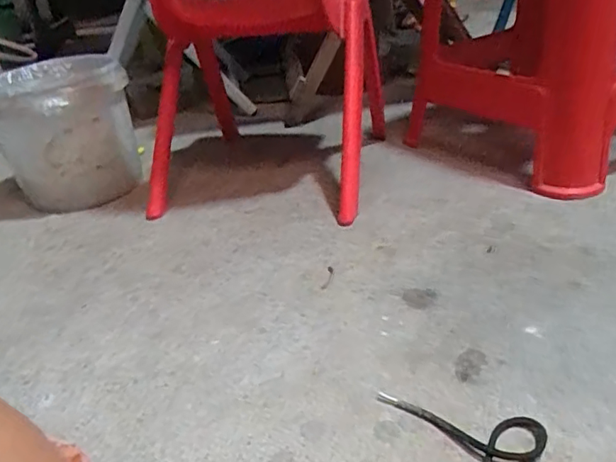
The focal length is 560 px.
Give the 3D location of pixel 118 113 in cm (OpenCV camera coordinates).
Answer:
(-31.5, -19.6, 93.1)

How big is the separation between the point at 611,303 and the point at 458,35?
1.987 ft

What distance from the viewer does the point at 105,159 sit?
36.39 inches

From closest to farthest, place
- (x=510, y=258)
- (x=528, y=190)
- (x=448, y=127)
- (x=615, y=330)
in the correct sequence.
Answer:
(x=615, y=330) < (x=510, y=258) < (x=528, y=190) < (x=448, y=127)

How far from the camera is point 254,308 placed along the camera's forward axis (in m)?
0.652

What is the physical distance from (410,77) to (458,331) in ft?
2.518

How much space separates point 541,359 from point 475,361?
2.40 inches

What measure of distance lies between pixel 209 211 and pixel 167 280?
0.167 m

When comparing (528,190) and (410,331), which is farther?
(528,190)

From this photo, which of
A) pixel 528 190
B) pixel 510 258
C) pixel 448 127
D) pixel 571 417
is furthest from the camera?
pixel 448 127

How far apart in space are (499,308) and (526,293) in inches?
1.64

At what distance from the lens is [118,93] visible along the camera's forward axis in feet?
3.017

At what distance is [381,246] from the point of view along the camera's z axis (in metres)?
0.736

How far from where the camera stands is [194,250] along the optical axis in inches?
30.41

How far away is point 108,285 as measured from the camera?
71.4 centimetres

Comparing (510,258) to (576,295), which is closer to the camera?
(576,295)

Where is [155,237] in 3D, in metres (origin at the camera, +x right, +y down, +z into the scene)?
(-0.223, 0.010, 0.821)

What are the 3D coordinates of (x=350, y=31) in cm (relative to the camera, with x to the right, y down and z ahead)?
(6.2, -29.1, 81.0)

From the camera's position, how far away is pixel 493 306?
60.0 centimetres

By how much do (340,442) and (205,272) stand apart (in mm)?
323

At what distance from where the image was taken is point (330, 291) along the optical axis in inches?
26.08

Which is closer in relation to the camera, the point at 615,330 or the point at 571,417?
the point at 571,417

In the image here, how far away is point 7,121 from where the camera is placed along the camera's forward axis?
2.742 ft
